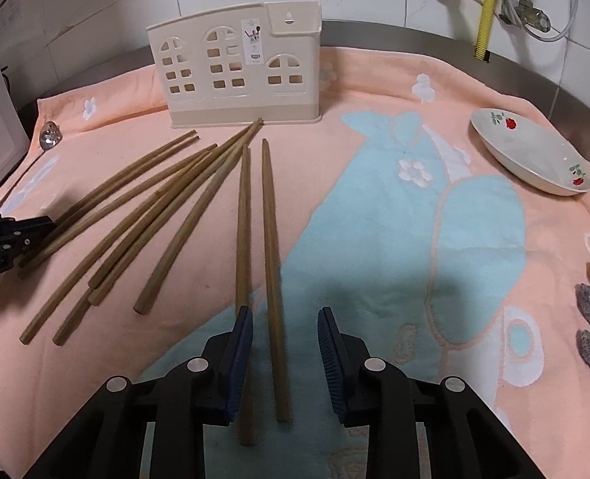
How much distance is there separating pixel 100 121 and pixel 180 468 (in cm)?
52.1

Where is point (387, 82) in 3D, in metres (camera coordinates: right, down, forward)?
(0.131, -0.219, 0.318)

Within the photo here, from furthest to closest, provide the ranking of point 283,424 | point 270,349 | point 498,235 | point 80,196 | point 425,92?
point 425,92 → point 80,196 → point 498,235 → point 270,349 → point 283,424

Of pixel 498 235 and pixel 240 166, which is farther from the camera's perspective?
pixel 240 166

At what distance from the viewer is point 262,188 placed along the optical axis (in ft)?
0.69

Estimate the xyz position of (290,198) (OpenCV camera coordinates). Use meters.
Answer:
(-0.003, -0.031, 0.201)

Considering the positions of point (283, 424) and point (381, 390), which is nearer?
point (381, 390)

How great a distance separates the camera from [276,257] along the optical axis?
0.531 feet

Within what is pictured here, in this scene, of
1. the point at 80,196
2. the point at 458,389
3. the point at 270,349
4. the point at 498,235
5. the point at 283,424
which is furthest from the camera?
the point at 80,196

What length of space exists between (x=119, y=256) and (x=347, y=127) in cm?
25.7

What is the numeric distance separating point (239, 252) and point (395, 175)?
146 mm

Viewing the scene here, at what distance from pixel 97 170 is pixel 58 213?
0.244 ft

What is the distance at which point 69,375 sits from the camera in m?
0.11

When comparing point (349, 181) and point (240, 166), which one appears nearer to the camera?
point (349, 181)

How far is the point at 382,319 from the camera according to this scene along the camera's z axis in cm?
13.4

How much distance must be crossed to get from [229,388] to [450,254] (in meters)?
0.16

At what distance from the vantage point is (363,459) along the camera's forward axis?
8.8 centimetres

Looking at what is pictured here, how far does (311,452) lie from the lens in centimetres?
9.2

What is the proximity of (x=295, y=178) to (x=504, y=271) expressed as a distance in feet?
0.58

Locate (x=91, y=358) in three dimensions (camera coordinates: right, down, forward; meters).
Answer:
(-0.120, 0.071, 0.116)

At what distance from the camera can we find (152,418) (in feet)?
0.19

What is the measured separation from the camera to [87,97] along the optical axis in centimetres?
34.3

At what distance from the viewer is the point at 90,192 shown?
221mm
